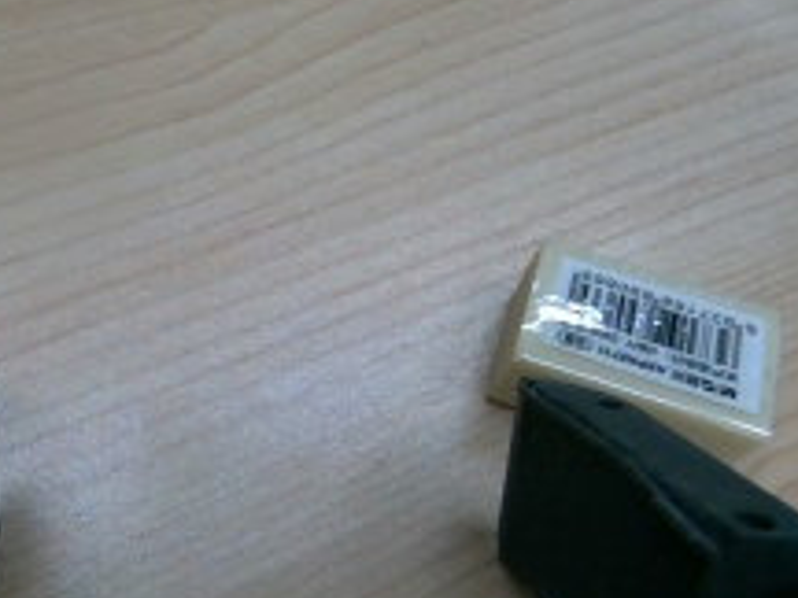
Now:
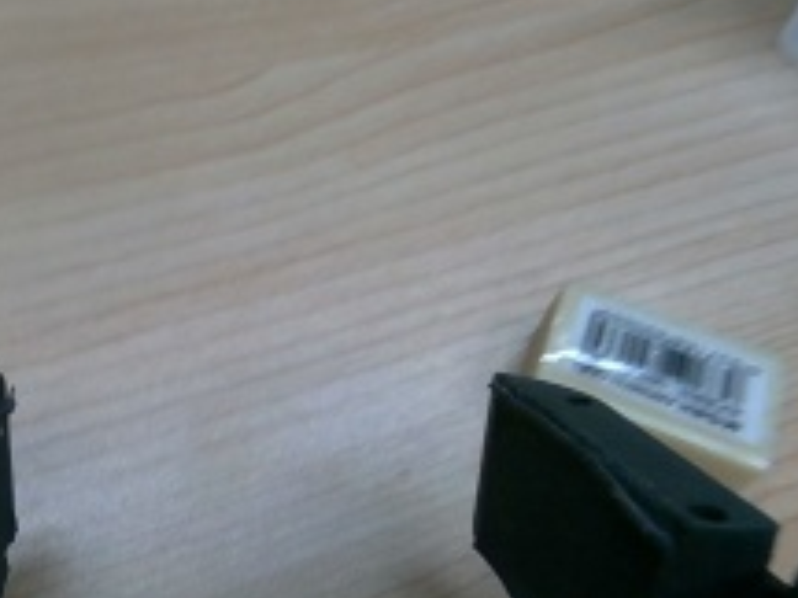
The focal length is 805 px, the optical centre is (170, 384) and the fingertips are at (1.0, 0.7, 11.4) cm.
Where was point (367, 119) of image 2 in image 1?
[322, 72]
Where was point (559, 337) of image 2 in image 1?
[539, 304]
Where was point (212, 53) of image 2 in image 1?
[151, 9]
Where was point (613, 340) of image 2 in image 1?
[597, 303]
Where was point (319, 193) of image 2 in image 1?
[274, 158]
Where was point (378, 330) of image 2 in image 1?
[345, 306]
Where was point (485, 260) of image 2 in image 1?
[456, 220]
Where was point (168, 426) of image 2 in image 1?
[121, 429]
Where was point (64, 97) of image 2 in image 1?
out of view
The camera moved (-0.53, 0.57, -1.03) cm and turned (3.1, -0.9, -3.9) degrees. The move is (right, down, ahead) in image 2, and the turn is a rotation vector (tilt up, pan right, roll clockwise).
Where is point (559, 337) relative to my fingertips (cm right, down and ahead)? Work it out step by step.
Match in image 1: (539, 304)
Lens distortion: small
Without the rotation = (539, 304) rotated by (-3.1, 0.9, 3.9) degrees = (556, 373)
Shift in y = 373 - 337 = 36 px
Pixels from centre = 373 - 384 = -11 px
Depth = (focal length * move down - pixels from centre * move ahead) / shift = (805 * 0.57 - (-11) * (-1.03)) / 36 = (458.85 - 11.33) / 36 = 447.52 / 36 = 12.4 cm
Right of the camera = (x - centre x) * depth / focal length = (559 - 170) * 12.4 / 805 = 6.0 cm
Down from the camera = (y - centre y) * depth / focal length = (337 - 384) * 12.4 / 805 = -0.7 cm
Offset = (right, down, depth) - fingertips = (6.0, -0.7, 12.4) - (1.0, 0.7, 11.4) = (5.0, -1.4, 1.0) cm
Would the fingertips close on that exact spot? no
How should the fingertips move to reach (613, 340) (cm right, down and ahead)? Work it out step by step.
Match in image 1: (597, 303)
Lens distortion: small
Without the rotation = (597, 303) rotated by (-3.1, 0.9, 3.9) degrees = (615, 376)
Shift in y = 376 - 340 = 36 px
Pixels from centre = 376 - 384 = -8 px
Depth = (focal length * move down - pixels from centre * move ahead) / shift = (805 * 0.57 - (-8) * (-1.03)) / 36 = (458.85 - 8.24) / 36 = 450.61 / 36 = 12.5 cm
Right of the camera = (x - centre x) * depth / focal length = (613 - 170) * 12.5 / 805 = 6.9 cm
Down from the camera = (y - centre y) * depth / focal length = (340 - 384) * 12.5 / 805 = -0.7 cm
Offset = (right, down, depth) - fingertips = (6.9, -0.7, 12.5) - (1.0, 0.7, 11.4) = (5.9, -1.4, 1.1) cm
Would the fingertips close on that exact spot? no
